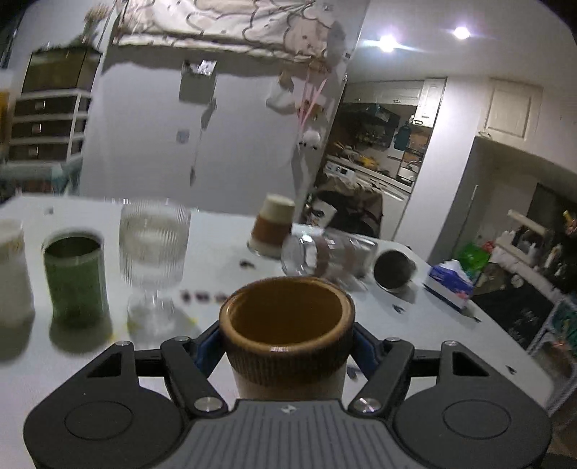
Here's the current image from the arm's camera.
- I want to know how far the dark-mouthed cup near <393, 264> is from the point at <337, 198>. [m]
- 0.907 metres
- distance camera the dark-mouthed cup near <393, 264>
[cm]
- 50.9 centimetres
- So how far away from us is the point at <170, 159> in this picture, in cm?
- 103.6 centimetres
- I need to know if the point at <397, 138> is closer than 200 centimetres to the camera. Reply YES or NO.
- NO
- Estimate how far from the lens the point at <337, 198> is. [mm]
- 1349 millimetres
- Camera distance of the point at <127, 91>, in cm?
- 80.8 centimetres
